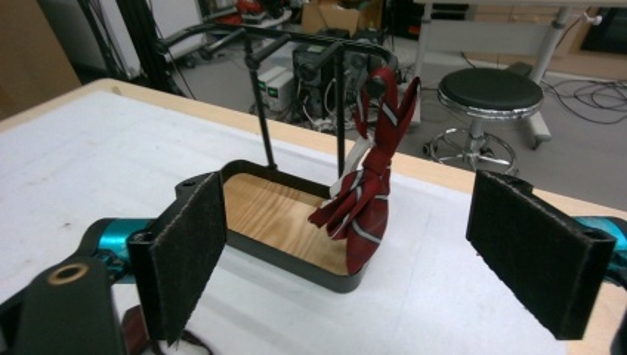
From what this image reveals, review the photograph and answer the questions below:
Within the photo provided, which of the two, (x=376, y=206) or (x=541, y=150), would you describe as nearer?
(x=376, y=206)

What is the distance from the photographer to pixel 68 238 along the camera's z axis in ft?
1.143

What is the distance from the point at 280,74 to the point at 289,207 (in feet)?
5.180

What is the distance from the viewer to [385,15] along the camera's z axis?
2.535m

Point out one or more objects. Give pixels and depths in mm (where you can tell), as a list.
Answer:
- stand (265, 204): 365 mm
- red striped tie (368, 184)

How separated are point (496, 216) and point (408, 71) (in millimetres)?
2138

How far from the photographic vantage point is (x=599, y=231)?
62 millimetres

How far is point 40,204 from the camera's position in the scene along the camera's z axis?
0.392 m

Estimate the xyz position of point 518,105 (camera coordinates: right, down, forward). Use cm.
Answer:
(62.4, -21.7, 97.1)

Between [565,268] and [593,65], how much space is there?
8.715 feet

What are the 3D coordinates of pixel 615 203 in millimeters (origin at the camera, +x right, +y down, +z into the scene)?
(1149, 100, 1212)

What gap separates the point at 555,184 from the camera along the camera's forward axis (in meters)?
1.298

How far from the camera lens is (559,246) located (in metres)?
0.067

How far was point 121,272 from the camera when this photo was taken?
72mm

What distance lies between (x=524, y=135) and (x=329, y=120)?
959mm

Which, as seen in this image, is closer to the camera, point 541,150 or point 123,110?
point 123,110

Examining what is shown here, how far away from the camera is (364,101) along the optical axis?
209mm

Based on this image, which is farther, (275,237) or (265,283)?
(275,237)
